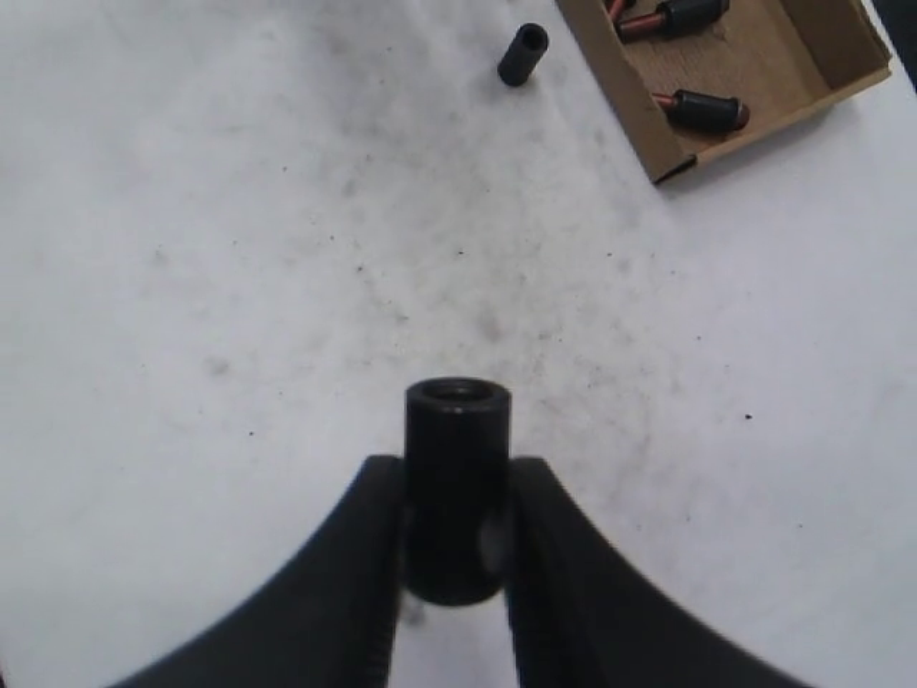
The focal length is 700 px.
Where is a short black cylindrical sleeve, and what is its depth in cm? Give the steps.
Position in the image: (456, 437)
Edges: (457, 377), (457, 605)
Size in the image = 605 - 377 = 228 px
Actual size ≈ 3.6 cm
Depth = focal length × actual size / size in the image = 700 × 3.6 / 228 = 11.1 cm
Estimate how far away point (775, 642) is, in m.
0.37
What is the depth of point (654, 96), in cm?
40.0
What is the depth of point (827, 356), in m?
0.41
